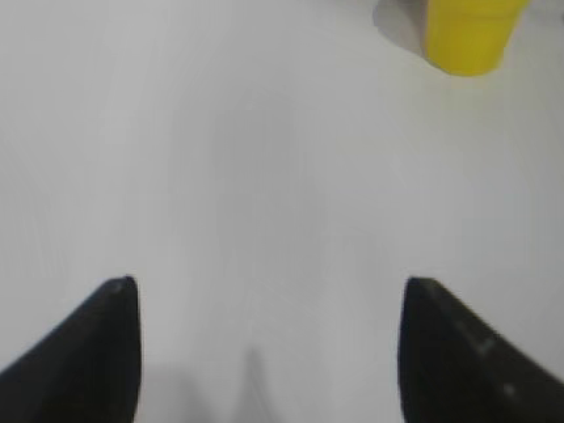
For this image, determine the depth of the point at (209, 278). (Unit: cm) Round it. around 33 centimeters
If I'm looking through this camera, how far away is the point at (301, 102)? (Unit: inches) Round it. around 16 inches
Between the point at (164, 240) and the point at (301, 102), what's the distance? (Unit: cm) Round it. around 12 centimeters
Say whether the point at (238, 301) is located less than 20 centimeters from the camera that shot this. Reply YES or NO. NO
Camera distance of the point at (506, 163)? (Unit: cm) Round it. around 36 centimeters
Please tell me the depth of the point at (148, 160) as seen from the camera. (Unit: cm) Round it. around 37 centimeters
